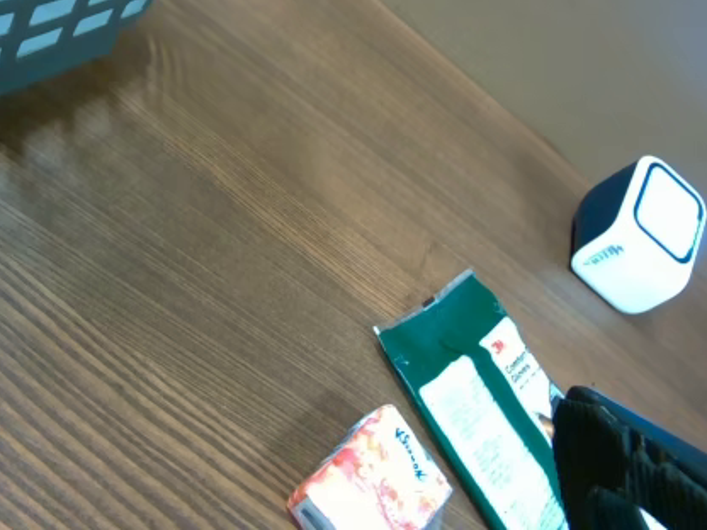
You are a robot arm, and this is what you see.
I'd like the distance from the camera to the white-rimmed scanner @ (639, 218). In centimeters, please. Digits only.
48.9
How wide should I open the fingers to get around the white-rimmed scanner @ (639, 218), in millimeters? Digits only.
119
